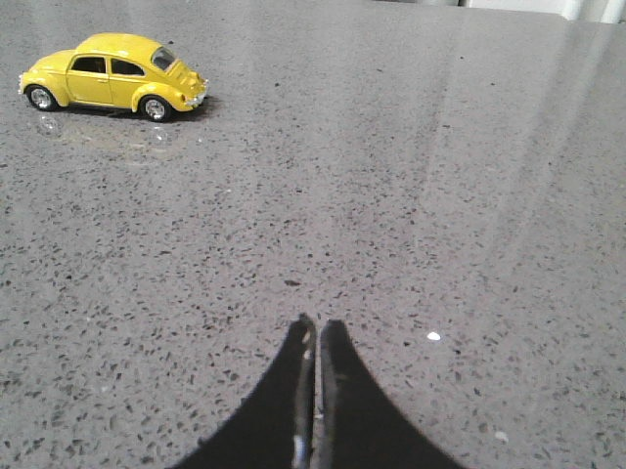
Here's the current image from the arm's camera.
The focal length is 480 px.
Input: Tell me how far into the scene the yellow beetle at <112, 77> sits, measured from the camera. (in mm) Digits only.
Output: 284
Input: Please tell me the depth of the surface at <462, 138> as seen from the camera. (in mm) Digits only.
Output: 306
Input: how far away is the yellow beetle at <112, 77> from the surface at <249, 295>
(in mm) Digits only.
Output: 177
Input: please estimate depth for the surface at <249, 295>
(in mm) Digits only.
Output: 186
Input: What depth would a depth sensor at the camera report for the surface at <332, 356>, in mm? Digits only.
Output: 94
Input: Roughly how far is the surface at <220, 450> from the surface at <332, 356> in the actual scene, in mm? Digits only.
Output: 33
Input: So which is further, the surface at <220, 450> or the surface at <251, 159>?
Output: surface at <251, 159>
